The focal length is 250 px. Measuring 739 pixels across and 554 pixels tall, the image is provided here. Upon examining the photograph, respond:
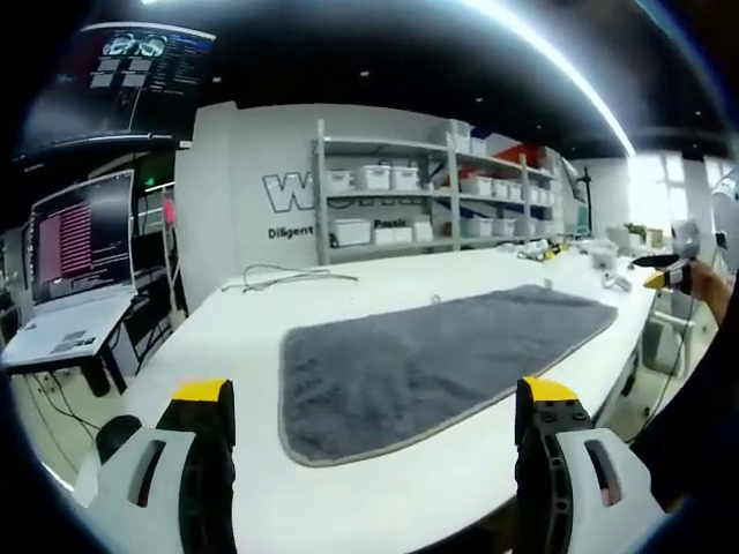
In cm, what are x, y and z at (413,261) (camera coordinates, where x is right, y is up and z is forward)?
(19.7, 7.0, 119.6)

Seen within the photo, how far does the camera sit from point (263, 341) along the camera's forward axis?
0.430m

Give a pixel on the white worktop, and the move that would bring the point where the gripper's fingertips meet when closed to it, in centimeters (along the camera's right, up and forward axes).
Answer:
(230, 335), offset (-30.7, -7.8, 32.8)

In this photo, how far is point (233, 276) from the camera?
239.8 centimetres

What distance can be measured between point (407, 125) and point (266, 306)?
10.845 feet

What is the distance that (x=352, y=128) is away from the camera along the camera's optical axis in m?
2.740

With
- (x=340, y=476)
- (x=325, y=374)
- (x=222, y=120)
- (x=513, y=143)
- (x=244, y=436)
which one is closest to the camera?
(x=340, y=476)

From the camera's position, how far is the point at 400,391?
10.89 inches

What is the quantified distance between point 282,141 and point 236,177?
694 mm

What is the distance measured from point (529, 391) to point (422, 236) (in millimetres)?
2939

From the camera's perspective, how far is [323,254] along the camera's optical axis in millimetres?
2438

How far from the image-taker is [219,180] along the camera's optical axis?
7.034 ft

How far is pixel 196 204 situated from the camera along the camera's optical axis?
81.80 inches

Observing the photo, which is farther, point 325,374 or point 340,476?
point 325,374

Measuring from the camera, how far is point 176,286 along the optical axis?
82.99 inches

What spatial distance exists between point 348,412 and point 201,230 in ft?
8.949

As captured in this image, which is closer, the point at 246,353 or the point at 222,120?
the point at 246,353

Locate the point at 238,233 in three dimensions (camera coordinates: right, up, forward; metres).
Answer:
(-1.554, 0.482, 2.481)
